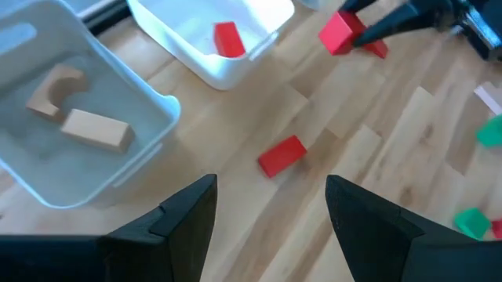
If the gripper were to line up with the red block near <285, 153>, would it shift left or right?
Right.
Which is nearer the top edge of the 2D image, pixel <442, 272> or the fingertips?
The fingertips.
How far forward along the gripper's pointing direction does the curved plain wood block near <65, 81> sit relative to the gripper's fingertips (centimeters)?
Roughly 19.9 cm.
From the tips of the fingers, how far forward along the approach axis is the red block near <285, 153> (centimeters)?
Roughly 20.8 cm.
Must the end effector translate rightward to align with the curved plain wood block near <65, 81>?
Nope.
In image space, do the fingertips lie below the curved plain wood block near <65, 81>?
Yep.
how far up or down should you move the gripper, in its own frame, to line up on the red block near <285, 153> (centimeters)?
6.9 cm down.
